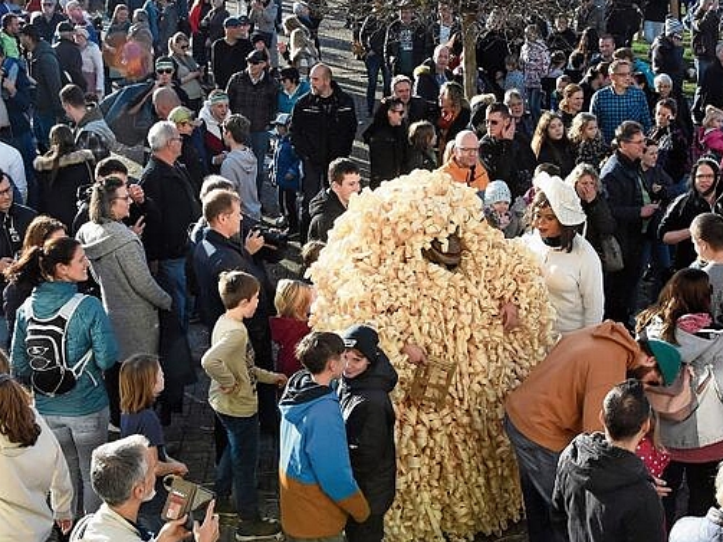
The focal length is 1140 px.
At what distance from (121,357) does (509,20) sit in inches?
287

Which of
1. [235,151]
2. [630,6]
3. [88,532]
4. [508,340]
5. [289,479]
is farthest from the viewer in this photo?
[630,6]

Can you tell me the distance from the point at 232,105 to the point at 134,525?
8.42m

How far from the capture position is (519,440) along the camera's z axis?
5.97 metres

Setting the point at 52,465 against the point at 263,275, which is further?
the point at 263,275

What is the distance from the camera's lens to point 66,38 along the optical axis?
15.1 meters

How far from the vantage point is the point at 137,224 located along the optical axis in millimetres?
8127

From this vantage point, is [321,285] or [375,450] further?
[321,285]

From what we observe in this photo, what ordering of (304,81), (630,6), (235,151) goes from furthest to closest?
(630,6)
(304,81)
(235,151)

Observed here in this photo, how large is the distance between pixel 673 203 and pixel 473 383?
343 centimetres

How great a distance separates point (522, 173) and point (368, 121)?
25.3 feet

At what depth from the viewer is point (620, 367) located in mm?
5649

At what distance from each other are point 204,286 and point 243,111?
5619 millimetres

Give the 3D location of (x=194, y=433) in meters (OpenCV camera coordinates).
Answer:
(-1.21, 1.18, 8.29)

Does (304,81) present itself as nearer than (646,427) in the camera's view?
No

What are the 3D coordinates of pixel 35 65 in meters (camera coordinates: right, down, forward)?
(-3.95, -2.49, 13.79)

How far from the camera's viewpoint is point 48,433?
567 cm

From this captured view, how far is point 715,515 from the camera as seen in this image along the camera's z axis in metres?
4.24

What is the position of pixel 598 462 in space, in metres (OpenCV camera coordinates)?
(0.98, 0.79, 4.70)

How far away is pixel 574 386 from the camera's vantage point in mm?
5709

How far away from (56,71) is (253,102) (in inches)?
111

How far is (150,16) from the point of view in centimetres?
1898

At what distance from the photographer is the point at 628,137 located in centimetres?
914
